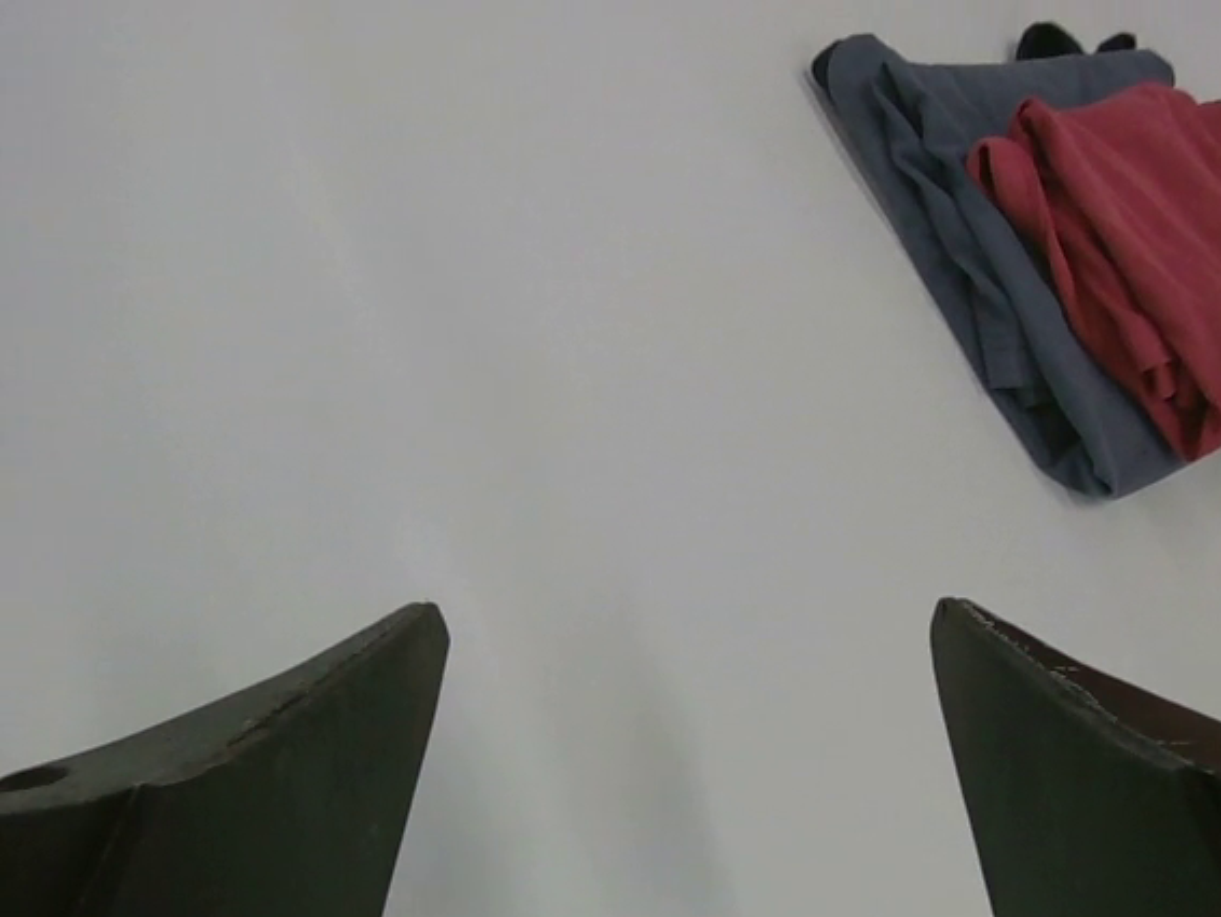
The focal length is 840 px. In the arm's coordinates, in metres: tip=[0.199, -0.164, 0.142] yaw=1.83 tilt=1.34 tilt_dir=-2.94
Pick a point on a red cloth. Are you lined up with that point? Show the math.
Red cloth: pixel (1209, 300)
Where the gripper would land if lowered vertically: (581, 755)
Gap right in the picture ≈ 0.250 m
Gap up in the picture ≈ 0.189 m
Picture right, in the arm's axes = (cos(yaw), sin(yaw)) = (cos(1.83), sin(1.83)) = (-0.256, 0.967)
Picture up, in the arm's axes = (-sin(yaw), cos(yaw)) = (-0.967, -0.256)
Move = gap right × picture right + gap up × picture up = 0.250 × (-0.256, 0.967) + 0.189 × (-0.967, -0.256) = (-0.247, 0.193) m
New position = tip + move = (0.199, -0.164) + (-0.247, 0.193) = (-0.048, 0.029) m
Length of the move = √((-0.247)² + 0.193²) = 0.313 m
Lined up (within 0.02 m)? 0.313 ≥ 0.02, so no
